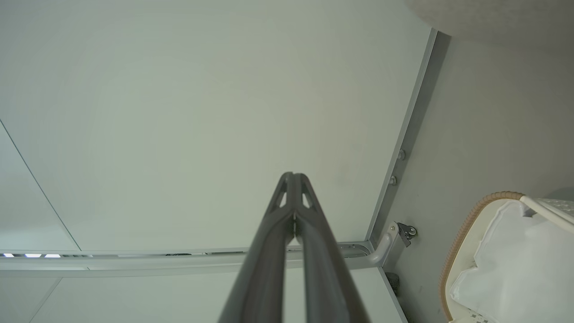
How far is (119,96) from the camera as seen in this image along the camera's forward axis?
564 millimetres

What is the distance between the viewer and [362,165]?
743mm

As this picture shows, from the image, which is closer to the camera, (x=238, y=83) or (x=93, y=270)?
(x=238, y=83)

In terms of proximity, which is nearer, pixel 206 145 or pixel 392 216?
pixel 206 145

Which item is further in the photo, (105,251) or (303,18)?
(105,251)

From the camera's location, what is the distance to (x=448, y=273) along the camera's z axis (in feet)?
1.367

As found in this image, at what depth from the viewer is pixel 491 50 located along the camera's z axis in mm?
463

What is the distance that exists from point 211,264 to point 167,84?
634 millimetres

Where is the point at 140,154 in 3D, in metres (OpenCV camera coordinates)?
(-0.435, -0.020, 0.649)

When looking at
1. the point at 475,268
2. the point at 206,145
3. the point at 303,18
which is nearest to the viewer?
the point at 475,268

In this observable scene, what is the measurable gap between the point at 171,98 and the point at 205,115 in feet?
0.310

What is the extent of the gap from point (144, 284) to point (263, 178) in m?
0.529

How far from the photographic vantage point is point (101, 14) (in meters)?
0.478

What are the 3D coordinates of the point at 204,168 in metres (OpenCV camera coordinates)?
(-0.260, 0.026, 0.697)

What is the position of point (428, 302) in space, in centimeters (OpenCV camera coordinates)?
(44.1, 43.9, 66.3)

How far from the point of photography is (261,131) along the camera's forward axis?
65.5cm

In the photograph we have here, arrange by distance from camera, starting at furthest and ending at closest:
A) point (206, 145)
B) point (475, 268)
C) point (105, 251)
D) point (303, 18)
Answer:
point (105, 251)
point (206, 145)
point (303, 18)
point (475, 268)

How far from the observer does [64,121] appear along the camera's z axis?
58.0 centimetres

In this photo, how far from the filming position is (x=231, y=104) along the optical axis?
2.000ft

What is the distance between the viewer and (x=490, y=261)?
0.384 m

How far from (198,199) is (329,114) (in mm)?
518

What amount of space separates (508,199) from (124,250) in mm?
1149

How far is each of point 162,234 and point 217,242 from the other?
20.9 centimetres
